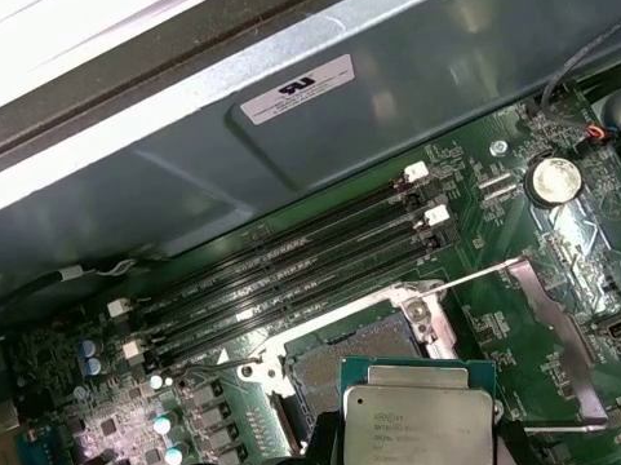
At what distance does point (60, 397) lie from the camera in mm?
250

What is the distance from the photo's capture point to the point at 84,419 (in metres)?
0.25

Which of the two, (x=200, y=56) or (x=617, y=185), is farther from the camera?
(x=617, y=185)

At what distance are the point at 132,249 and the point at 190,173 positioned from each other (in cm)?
7.9

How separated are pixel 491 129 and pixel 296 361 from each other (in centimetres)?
13.7

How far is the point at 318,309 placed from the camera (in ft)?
0.77

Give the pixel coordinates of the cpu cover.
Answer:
(554, 326)

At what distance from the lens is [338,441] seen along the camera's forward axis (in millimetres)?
144

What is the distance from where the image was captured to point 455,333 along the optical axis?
225mm

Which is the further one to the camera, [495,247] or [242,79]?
[495,247]

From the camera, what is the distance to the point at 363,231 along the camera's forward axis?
0.23m

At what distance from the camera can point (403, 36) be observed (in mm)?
120

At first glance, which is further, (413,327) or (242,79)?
(413,327)

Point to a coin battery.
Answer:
(554,180)

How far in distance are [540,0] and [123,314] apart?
20.4 cm

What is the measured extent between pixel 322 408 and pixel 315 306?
0.04m

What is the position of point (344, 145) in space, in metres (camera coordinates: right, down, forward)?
(0.013, -0.033, 0.194)

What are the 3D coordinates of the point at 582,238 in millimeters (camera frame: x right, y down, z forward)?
(118, 3, 222)

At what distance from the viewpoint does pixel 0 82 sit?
0.29 m
